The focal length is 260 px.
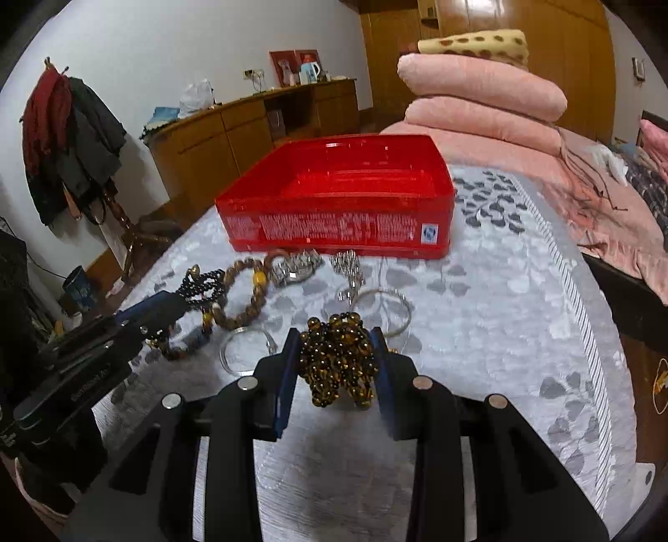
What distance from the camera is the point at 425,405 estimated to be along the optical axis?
6.6 centimetres

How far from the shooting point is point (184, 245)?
32.4 cm

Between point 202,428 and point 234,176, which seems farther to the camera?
point 234,176

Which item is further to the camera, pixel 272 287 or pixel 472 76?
pixel 472 76

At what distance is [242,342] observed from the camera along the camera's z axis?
19.5cm

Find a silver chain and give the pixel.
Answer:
[347,267]

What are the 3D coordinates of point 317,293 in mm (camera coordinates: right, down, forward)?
(-15, 17, 224)

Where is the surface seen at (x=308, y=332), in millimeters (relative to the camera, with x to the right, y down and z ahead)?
(-13, 30, 128)

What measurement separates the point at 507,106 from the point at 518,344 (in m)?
0.892

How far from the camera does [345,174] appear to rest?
41.4cm

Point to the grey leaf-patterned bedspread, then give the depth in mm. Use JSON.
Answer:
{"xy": [501, 313], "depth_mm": 177}

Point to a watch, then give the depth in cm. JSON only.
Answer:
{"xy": [297, 267], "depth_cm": 23.6}

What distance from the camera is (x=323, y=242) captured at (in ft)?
0.821

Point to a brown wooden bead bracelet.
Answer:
(246, 292)

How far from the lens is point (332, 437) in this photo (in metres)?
0.133

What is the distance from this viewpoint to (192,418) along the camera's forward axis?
63 millimetres

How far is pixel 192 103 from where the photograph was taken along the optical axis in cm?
118.7

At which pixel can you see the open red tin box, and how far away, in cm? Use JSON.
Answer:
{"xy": [338, 200], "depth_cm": 21.4}

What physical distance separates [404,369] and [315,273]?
0.557 feet

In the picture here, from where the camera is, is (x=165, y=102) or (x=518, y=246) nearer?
(x=518, y=246)

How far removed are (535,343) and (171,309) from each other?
10.40 inches

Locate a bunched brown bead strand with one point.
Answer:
[336, 363]

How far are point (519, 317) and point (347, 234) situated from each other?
0.564 ft
